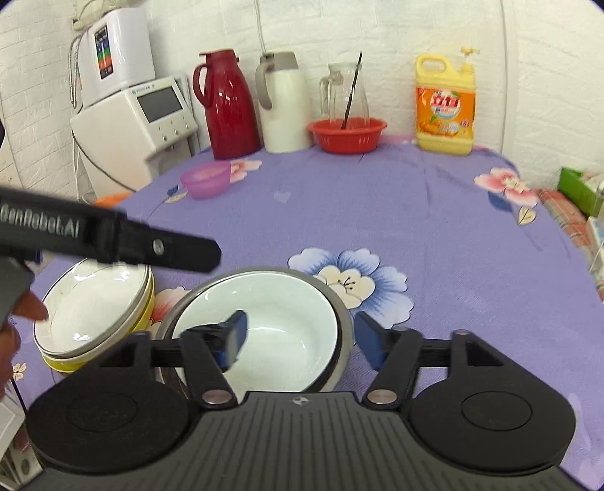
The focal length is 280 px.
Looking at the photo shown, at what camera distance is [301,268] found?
0.988 feet

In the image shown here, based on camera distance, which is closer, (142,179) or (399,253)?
(399,253)

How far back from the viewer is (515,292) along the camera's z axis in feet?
0.73

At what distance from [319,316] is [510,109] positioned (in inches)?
29.87

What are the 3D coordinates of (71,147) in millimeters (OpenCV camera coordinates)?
(-930, -394, 795)

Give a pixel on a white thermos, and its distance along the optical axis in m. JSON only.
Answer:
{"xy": [283, 102], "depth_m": 0.591}

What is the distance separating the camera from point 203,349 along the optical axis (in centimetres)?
7.8

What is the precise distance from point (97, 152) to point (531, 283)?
3.753 feet

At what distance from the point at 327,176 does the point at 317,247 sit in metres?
0.22

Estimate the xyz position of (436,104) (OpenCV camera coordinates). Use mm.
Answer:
(299, -315, 516)

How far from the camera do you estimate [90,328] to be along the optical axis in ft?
0.74

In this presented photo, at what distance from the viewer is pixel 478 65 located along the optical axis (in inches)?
19.59

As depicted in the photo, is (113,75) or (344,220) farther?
(113,75)

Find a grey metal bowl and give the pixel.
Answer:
[345,317]

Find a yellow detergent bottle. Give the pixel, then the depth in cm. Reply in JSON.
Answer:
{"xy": [446, 106], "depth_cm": 50.9}

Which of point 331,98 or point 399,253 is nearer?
point 399,253

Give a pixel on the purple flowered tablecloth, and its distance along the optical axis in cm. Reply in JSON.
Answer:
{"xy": [378, 212], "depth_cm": 38.0}

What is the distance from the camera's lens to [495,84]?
508mm

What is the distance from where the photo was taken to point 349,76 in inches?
20.84

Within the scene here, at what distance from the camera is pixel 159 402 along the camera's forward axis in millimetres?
49

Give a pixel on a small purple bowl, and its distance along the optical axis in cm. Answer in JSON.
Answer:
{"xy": [206, 179], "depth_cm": 45.4}

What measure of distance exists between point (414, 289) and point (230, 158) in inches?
23.54

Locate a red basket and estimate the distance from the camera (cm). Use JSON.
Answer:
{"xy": [347, 134], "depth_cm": 55.5}
